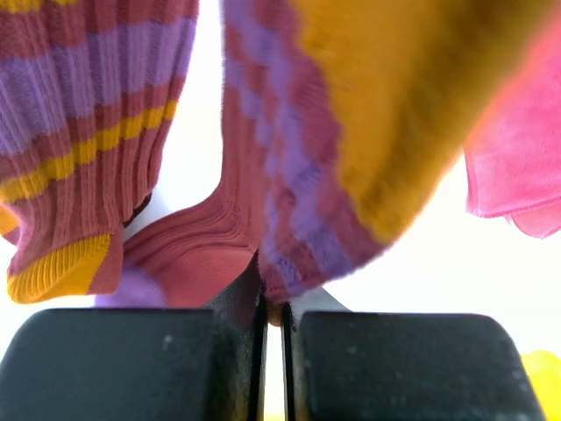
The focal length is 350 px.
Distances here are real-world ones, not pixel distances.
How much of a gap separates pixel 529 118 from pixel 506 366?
0.381 m

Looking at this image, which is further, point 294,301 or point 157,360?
point 294,301

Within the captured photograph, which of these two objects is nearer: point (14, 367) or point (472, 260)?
point (14, 367)

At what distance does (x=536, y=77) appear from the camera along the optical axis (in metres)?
0.316

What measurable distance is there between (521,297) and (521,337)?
36mm

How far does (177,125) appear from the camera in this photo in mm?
283

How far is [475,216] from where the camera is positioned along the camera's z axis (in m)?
0.335

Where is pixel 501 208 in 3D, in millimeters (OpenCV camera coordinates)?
(202, -4, 312)

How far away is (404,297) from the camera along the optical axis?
28.2cm

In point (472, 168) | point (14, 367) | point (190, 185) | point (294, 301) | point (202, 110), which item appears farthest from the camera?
point (472, 168)

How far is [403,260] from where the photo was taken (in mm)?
294

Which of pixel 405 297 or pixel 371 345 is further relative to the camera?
pixel 405 297

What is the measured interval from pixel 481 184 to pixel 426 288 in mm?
128

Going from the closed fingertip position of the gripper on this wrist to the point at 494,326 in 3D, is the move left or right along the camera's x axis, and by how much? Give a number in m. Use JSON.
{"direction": "right", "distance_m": 0.024}

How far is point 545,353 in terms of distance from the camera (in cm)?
22.8

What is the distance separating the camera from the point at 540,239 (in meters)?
0.343

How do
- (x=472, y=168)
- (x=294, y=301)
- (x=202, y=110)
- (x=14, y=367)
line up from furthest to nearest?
1. (x=472, y=168)
2. (x=202, y=110)
3. (x=294, y=301)
4. (x=14, y=367)

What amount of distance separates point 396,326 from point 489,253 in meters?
0.344

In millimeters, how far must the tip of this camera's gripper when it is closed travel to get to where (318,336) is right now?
113

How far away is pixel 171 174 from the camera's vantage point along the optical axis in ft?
0.872

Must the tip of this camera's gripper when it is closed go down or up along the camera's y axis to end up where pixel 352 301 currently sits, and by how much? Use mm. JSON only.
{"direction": "down", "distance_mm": 51}

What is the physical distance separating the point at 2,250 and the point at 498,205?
393 millimetres

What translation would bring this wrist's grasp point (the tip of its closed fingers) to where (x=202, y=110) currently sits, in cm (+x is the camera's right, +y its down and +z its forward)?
(-6.5, -10.5, 14.5)

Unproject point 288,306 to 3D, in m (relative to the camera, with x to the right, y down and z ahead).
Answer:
(0.002, 0.023, 0.085)

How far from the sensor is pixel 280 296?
0.300 feet

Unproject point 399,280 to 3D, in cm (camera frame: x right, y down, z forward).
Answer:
(9.8, 5.7, 28.7)
